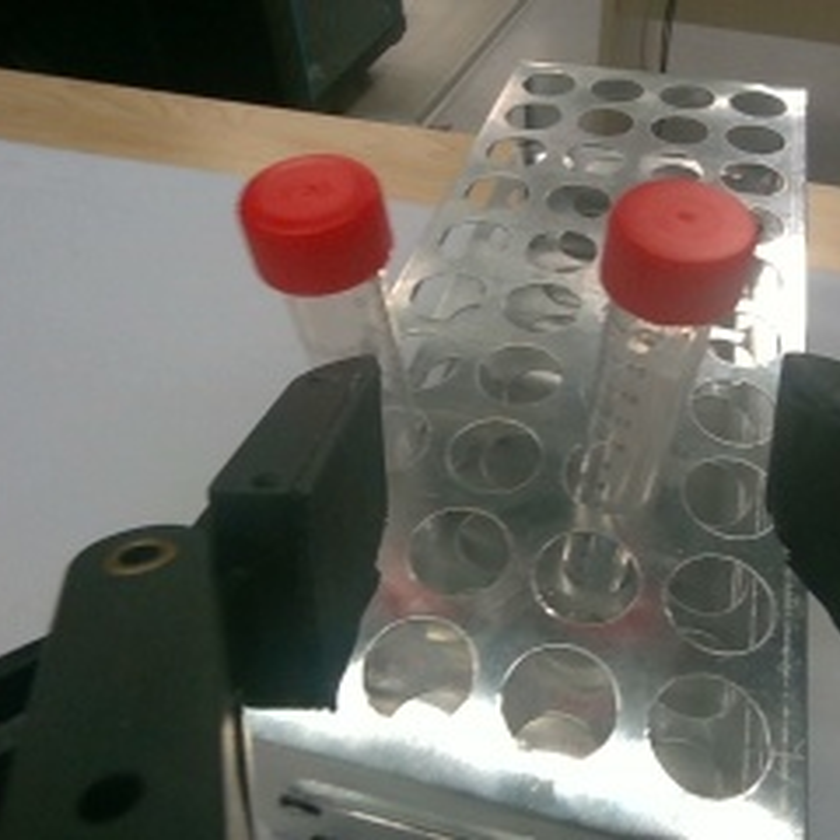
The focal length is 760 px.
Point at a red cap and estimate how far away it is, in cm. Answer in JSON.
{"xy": [316, 225], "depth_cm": 10.4}
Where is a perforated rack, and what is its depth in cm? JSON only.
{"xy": [572, 687], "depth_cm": 12.4}
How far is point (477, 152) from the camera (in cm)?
23.4
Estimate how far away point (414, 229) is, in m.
0.33
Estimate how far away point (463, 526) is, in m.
0.14
